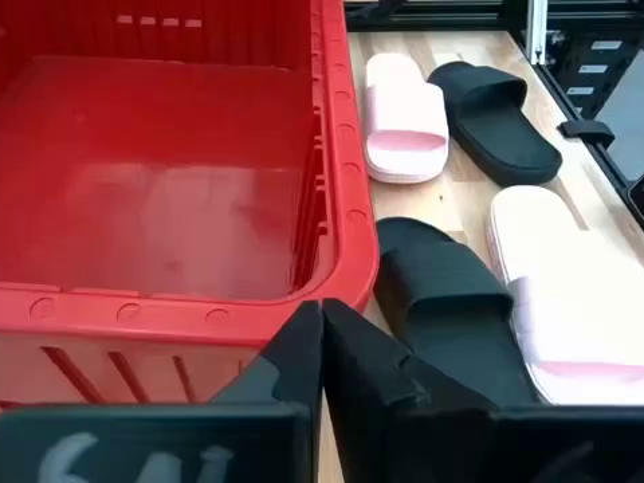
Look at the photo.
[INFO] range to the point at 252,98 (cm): 59.2
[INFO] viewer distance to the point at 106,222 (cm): 43.2
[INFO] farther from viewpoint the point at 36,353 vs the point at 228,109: point at 228,109
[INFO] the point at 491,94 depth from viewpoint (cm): 56.7
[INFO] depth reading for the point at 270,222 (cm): 45.1
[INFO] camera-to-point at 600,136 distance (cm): 58.2
